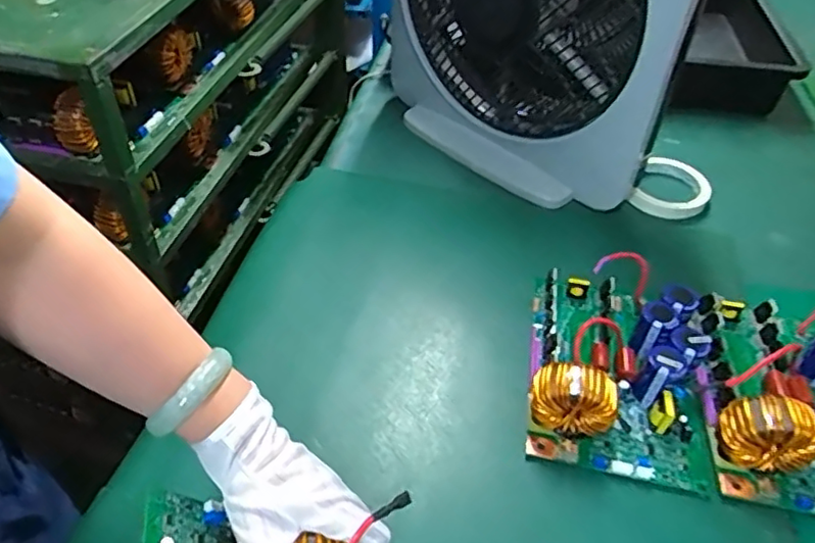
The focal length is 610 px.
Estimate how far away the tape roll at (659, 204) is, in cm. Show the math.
Endpoints: (641, 170), (710, 200)
True size ≈ 9.2 cm
Apparent size = √((710 − 641)² + (200 − 170)²) = 75 px
Distance = focal length × true size ÷ apparent size = 610 × 9.2 ÷ 75 = 74.8 cm
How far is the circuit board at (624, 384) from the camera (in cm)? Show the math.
Endpoints: (617, 251), (617, 476)
True size ≈ 20.0 cm
Apparent size = 476 − 251 = 225 px
Distance = focal length × true size ÷ apparent size = 610 × 20.0 ÷ 225 = 54.2 cm
